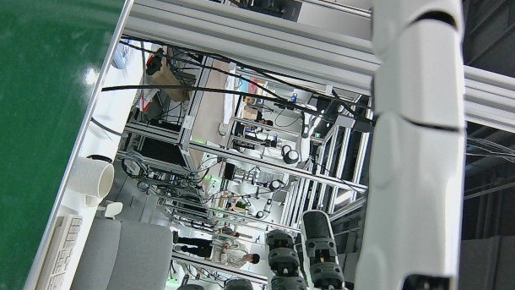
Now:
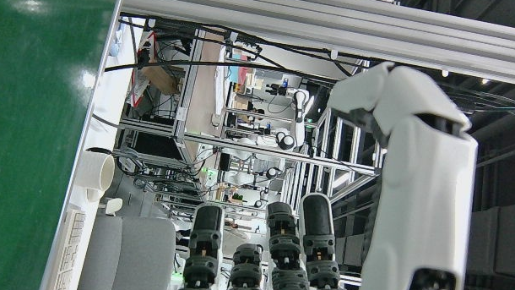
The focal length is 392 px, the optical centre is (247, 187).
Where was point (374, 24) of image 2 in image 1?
[369, 63]
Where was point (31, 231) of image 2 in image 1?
[10, 256]
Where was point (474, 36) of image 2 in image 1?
[467, 82]
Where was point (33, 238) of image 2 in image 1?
[11, 262]
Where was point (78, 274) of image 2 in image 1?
[71, 277]
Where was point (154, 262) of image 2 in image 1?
[150, 268]
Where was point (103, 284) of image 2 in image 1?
[97, 286]
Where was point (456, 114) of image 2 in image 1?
moved
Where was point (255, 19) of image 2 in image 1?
[253, 52]
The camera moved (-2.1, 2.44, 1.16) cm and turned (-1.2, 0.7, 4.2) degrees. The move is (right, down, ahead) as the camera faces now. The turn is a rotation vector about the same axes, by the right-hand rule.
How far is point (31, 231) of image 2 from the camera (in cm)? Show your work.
In image 1: (10, 256)
Lens distortion: small
With the camera's turn undone = (10, 256) rotated by (1.2, -0.7, -4.2) degrees = (10, 265)
Disparity in y = 265 - 231 = 34 px
Pixels from centre = 265 - 187 = 78 px
Depth = (focal length * move down - pixels from centre * move ahead) / disparity = (392 * 2.44 - 78 * 1.16) / 34 = (956.48 - 90.48) / 34 = 866 / 34 = 25.5 cm
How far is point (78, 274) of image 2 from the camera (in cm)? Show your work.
In image 1: (71, 277)
Lens distortion: small
With the camera's turn undone = (71, 277) rotated by (1.2, -0.7, -4.2) degrees = (73, 282)
Disparity in y = 282 - 274 = 8 px, too small to triangulate
Estimated depth ~ 105.5 cm
